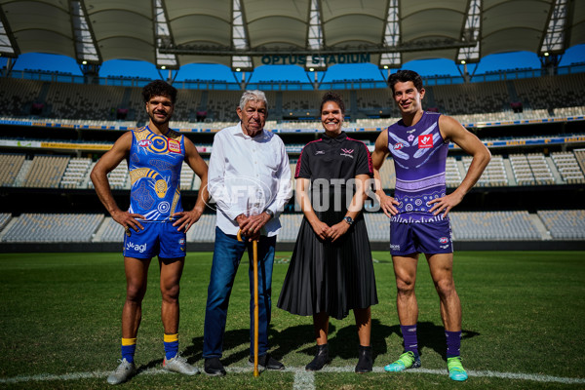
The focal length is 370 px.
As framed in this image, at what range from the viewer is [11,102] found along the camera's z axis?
34562 mm

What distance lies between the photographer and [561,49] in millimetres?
31344

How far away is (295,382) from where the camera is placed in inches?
126

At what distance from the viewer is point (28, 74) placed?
120ft

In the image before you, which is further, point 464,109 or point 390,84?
point 464,109

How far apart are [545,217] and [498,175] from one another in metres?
5.03

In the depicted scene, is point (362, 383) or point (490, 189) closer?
point (362, 383)

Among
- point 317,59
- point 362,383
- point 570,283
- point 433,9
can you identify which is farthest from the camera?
point 317,59

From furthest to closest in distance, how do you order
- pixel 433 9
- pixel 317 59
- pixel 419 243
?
pixel 317 59 > pixel 433 9 > pixel 419 243

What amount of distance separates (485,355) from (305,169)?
2744 mm

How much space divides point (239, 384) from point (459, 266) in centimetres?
1296

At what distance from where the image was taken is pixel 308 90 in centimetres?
4088

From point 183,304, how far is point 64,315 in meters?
1.91

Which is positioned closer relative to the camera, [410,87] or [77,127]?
[410,87]

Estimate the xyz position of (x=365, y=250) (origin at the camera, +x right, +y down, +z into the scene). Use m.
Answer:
(0.74, 0.56, 3.75)

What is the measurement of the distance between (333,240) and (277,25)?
93.1 ft

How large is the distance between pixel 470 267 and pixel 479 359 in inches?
429

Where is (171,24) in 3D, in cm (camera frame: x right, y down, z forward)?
(-921, -1291, 2803)

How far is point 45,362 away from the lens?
367 centimetres

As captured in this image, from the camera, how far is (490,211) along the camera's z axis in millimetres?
30469

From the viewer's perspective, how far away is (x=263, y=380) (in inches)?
128

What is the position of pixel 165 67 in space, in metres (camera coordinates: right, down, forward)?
(-11.62, -11.62, 33.75)

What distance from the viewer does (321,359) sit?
3607 millimetres
